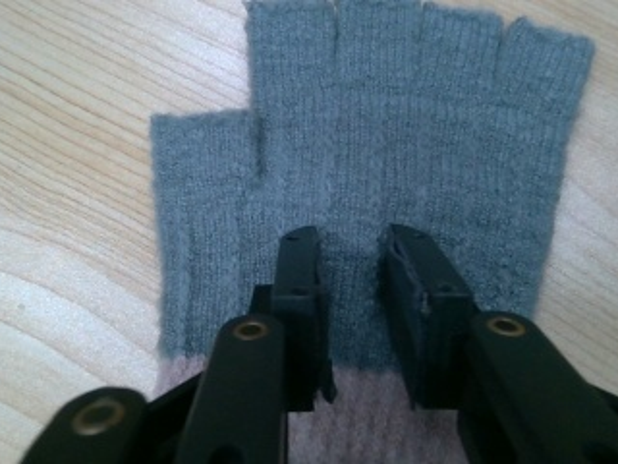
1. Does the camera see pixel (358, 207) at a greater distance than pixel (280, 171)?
No.
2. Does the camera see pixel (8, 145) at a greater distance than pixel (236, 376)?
Yes.
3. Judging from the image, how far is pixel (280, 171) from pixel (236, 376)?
2.9 in.
